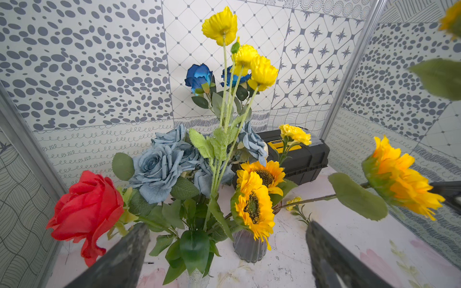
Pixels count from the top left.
If the yellow bloom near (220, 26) were mistakenly moved to exactly where the red rose near (88, 210) is, would it shift to the left or right?
left
If I crop the image to keep only what lies right of the gripper, will the red rose near (88, 210) still be in the crop?
no
If a portrait-mode effect kept the foreground crisp and blurred the background, which of the red rose near (88, 210) or the yellow bloom would end up sharper?
the red rose
After exchanging the positions of the red rose near (88, 210) and the yellow bloom, would the camera see the yellow bloom as the more distant of the two?
no
